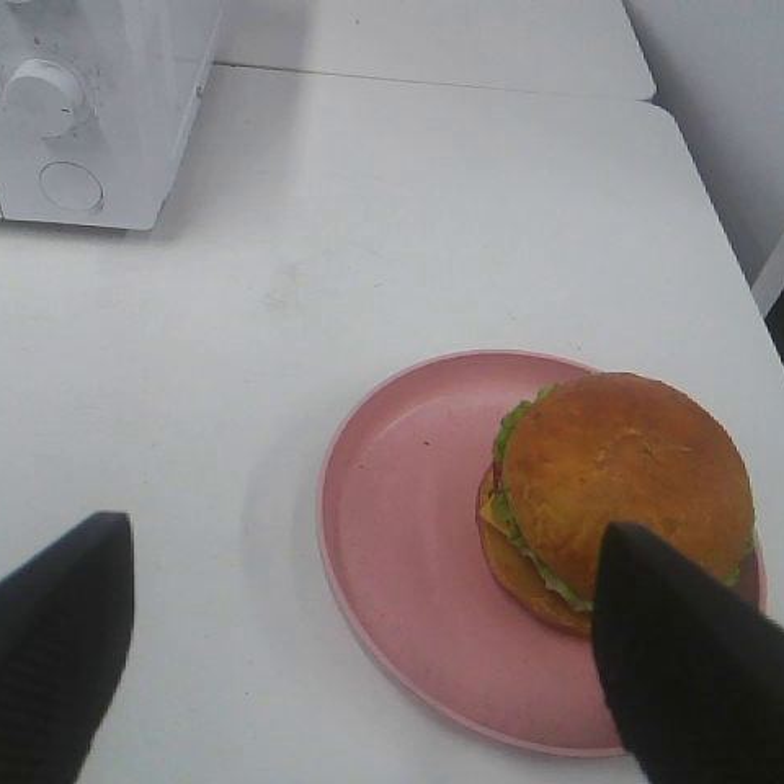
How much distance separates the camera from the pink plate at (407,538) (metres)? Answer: 0.387 m.
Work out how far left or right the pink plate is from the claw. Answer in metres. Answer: Close to 0.020 m to the right.
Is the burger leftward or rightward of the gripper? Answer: The burger? right.
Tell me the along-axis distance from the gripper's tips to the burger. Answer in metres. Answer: 0.167 m from the fingertips.
